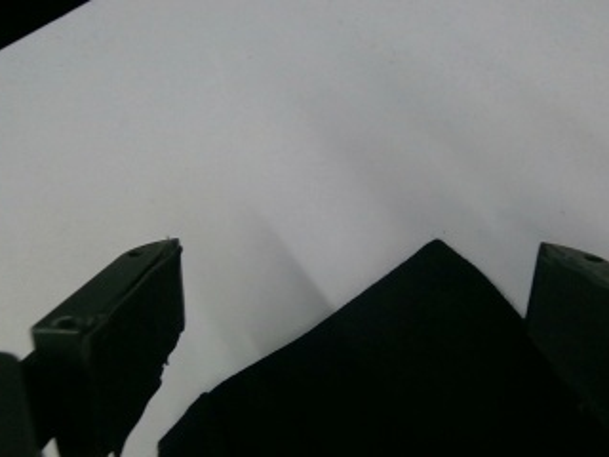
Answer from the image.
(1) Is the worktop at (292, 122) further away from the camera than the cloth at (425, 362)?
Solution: yes
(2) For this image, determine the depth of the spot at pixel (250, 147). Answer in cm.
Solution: 15.7 cm
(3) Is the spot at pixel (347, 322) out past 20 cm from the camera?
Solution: no
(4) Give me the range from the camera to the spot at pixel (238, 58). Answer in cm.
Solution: 17.9 cm
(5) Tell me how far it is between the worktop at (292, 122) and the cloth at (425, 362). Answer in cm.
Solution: 9.7 cm
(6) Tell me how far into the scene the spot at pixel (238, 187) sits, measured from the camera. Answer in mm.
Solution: 150 mm
